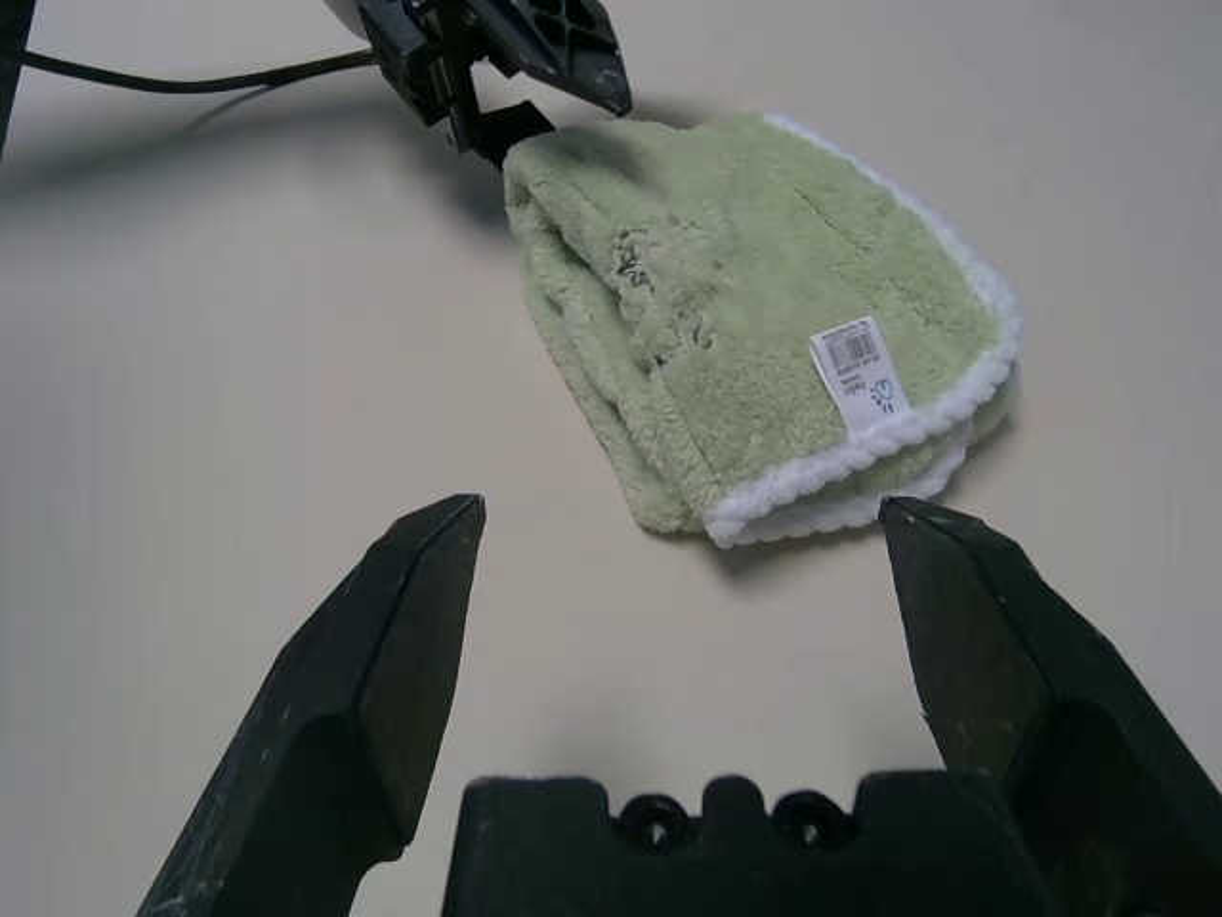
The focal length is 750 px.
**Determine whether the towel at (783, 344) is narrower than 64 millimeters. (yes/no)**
No

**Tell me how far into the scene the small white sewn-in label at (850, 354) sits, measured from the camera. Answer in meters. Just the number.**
0.216

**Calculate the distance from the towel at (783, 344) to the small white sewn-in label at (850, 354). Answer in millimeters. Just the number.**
20

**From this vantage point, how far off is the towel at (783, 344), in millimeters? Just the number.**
216

